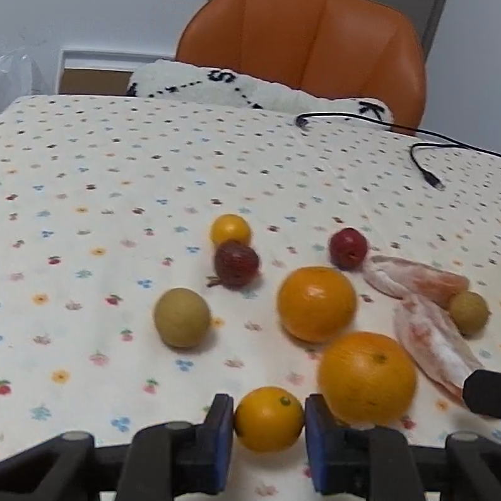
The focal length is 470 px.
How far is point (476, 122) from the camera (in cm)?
141.1
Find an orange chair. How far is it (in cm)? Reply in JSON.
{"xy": [308, 36], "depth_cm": 83.2}
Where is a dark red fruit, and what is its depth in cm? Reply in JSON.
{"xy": [237, 263], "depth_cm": 24.3}
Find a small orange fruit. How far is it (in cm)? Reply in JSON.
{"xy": [269, 419], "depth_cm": 14.1}
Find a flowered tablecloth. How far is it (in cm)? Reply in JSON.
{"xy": [23, 226], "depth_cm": 25.2}
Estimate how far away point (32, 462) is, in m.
0.084
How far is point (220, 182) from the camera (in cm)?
34.7
